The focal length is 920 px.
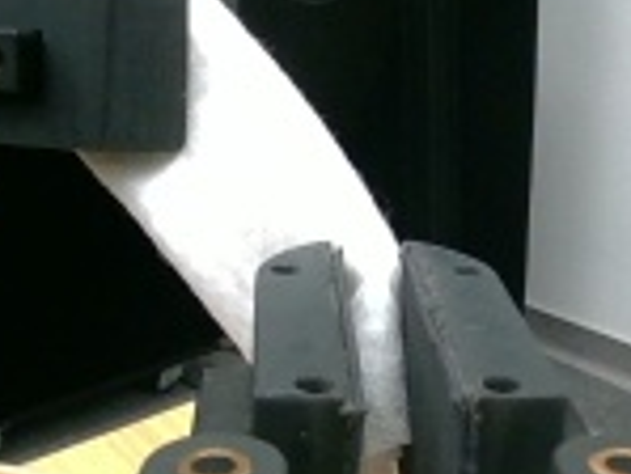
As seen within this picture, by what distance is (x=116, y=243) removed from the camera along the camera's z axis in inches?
61.28

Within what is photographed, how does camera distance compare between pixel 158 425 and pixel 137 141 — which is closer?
pixel 137 141

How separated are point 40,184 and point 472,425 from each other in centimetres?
145.3

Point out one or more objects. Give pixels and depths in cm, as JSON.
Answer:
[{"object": "strip", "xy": [243, 179], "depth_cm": 11.3}]

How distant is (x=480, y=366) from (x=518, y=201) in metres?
1.661

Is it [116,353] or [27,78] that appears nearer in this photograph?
[27,78]

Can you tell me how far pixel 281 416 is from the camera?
3.04 inches

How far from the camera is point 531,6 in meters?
1.601

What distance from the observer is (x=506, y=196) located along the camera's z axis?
172.2 centimetres

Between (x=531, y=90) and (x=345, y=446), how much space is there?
1.634m

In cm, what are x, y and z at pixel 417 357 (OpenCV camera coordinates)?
(1.0, 1.3, 9.6)

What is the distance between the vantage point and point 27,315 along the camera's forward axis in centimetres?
149.5

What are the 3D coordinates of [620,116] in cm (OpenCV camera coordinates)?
(58.0, -22.9, 177.8)

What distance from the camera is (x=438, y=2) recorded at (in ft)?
5.469

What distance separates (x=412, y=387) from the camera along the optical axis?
0.316 feet

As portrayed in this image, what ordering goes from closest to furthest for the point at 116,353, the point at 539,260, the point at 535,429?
the point at 535,429 → the point at 116,353 → the point at 539,260

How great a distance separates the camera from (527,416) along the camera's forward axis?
78 millimetres

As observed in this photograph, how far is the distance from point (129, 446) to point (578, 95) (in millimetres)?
1446
